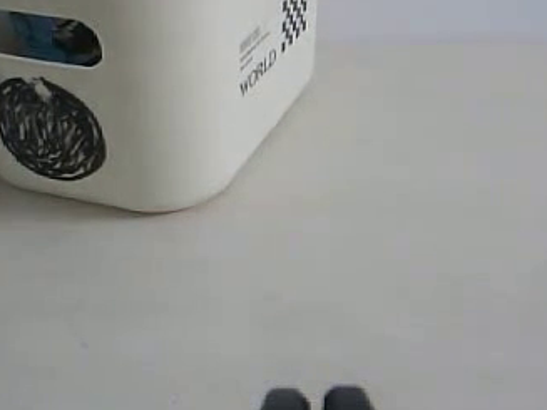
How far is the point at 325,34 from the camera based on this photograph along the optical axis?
66.8 cm

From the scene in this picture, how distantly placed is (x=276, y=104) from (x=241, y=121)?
6.2 centimetres

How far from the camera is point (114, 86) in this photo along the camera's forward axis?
16.55 inches

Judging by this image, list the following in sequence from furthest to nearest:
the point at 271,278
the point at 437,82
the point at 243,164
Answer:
1. the point at 437,82
2. the point at 243,164
3. the point at 271,278

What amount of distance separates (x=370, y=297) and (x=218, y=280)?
3.10 inches

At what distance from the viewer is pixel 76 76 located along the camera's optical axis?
0.424 metres

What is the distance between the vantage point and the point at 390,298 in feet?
1.330

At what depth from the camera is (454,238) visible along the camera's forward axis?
1.458ft

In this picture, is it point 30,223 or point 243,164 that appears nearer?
point 30,223

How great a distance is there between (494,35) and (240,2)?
295 mm

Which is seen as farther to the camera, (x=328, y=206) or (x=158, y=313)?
(x=328, y=206)

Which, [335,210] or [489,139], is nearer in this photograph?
[335,210]

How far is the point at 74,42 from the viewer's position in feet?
1.573

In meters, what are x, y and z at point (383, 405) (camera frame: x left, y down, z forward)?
(-0.047, 0.086, 0.349)

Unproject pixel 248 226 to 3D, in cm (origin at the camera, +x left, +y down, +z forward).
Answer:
(1.4, 1.2, 46.2)

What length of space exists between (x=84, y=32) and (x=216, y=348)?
0.205 metres

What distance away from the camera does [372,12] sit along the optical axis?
0.654 m

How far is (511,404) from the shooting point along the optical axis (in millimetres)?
346

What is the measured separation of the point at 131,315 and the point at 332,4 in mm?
347

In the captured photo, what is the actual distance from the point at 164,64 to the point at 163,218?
0.098 meters

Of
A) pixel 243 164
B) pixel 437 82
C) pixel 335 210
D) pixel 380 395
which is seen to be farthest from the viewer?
pixel 437 82

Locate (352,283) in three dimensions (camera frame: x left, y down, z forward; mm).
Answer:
(-40, 40, 416)

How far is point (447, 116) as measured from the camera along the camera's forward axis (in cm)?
56.1
